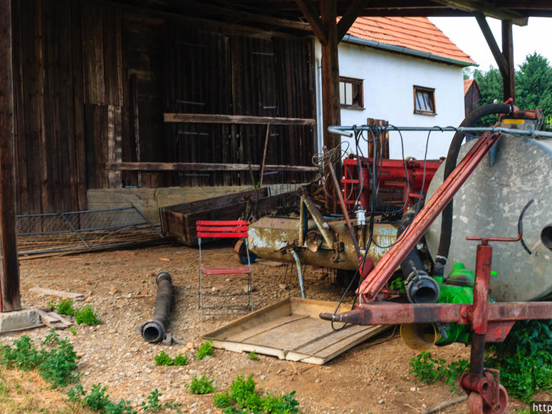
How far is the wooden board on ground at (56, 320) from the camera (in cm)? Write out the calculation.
Endpoints: (38, 310), (68, 327)
Actual size ~ 34.0 cm
Apparent size = sqrt((68 - 38)**2 + (327 - 310)**2) = 34 px
Focal length ~ 560 px
Distance = focal length * actual size / apparent size = 560 * 34.0 / 34 = 560.0 cm
